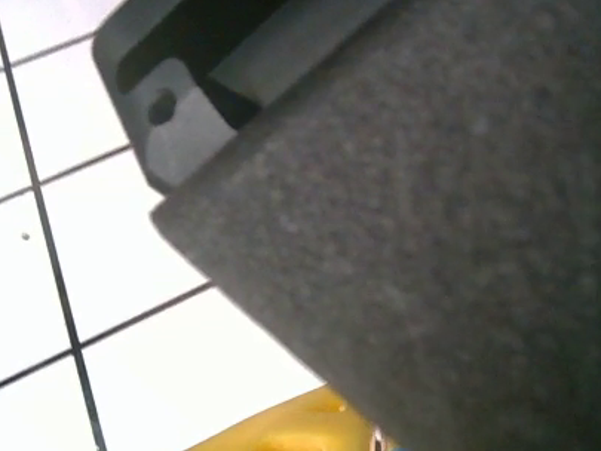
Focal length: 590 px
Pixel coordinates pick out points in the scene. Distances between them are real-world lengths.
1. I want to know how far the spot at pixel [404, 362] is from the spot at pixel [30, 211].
Estimated: 12.8 inches.
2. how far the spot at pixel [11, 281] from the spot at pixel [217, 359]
Best guess: 4.5 inches.
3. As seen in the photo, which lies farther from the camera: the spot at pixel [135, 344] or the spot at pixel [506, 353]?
Probably the spot at pixel [135, 344].
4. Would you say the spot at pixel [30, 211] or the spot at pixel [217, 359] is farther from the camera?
Probably the spot at pixel [30, 211].
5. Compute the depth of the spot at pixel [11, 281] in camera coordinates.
It's roughly 11.8 inches from the lens.
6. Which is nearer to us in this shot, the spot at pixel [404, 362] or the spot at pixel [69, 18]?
Going with the spot at pixel [404, 362].
